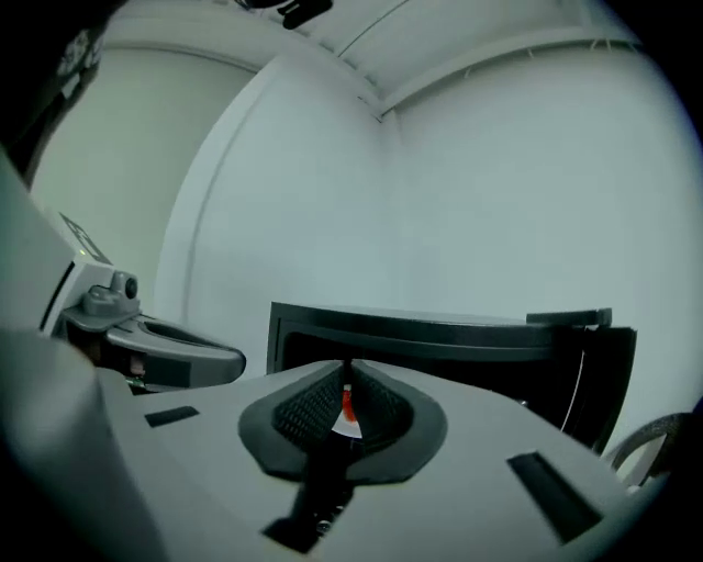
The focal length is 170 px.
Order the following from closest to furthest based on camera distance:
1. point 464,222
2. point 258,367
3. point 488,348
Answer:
point 488,348 < point 258,367 < point 464,222

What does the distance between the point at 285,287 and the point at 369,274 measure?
46.0 cm

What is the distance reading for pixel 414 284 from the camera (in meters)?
0.862

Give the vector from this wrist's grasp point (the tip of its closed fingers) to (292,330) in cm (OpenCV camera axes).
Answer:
(-6.7, 1.2, 9.4)

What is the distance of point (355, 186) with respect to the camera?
861 millimetres

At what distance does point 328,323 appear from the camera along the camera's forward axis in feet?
0.615

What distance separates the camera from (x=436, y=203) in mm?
815

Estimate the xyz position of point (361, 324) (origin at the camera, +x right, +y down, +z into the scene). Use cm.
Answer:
(1.2, 4.8, 17.4)

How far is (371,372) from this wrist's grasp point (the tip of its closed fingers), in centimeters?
2.6

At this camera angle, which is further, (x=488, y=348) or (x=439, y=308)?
(x=439, y=308)

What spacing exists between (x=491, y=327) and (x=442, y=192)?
0.933 metres

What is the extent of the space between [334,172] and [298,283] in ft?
1.973

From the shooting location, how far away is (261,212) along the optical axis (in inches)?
22.13

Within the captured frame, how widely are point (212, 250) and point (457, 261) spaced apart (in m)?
1.017

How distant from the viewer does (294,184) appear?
64.5 centimetres

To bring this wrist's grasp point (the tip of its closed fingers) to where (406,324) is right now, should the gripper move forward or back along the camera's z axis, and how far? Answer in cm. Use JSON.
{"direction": "forward", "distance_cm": 5.0}

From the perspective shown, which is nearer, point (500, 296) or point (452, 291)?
point (500, 296)

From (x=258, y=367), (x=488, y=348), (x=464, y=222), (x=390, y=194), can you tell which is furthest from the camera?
(x=390, y=194)

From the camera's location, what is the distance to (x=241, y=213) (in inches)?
20.24

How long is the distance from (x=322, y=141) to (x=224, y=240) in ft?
2.354

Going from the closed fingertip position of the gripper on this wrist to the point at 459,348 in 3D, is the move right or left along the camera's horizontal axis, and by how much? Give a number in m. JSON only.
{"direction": "right", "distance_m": 0.110}

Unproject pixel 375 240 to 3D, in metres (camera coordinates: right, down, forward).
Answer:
(0.139, -0.226, 0.937)

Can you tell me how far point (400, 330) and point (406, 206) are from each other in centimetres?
96.7

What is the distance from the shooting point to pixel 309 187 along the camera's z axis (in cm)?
68.6

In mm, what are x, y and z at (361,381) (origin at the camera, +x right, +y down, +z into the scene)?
(7, 62, 92)

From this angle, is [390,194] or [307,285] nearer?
[307,285]

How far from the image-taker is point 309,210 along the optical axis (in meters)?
0.687
